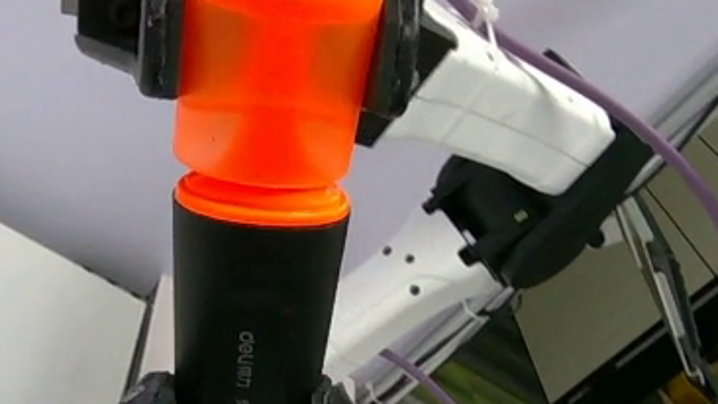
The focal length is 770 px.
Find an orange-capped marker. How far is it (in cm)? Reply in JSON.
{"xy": [283, 10], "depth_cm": 9.9}
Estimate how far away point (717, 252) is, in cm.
306.7
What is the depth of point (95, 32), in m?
0.158
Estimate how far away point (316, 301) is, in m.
0.126
